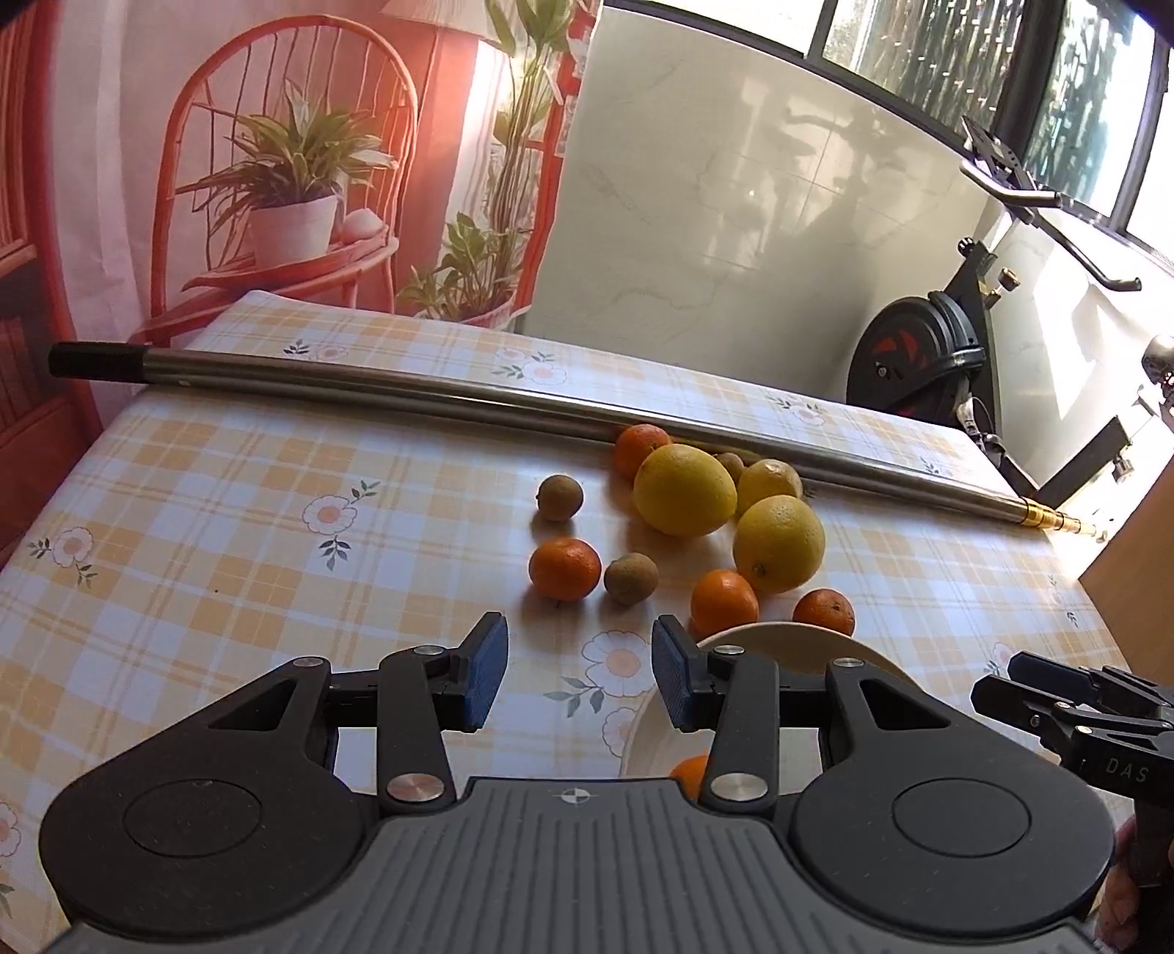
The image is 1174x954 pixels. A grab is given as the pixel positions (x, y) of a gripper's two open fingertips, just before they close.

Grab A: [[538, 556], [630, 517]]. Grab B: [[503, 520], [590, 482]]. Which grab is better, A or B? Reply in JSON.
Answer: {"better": "B", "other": "misses"}

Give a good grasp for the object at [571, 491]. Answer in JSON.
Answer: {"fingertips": [[516, 511], [596, 501]]}

